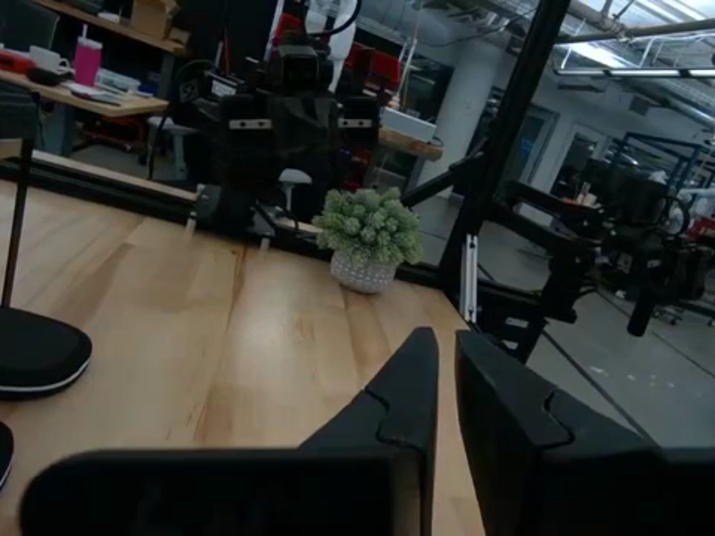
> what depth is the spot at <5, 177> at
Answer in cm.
68.0 centimetres
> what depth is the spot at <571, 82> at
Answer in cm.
481.3 centimetres
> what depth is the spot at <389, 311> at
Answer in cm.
68.0 centimetres
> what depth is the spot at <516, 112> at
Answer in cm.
74.7 centimetres
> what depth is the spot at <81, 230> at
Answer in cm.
60.8 centimetres
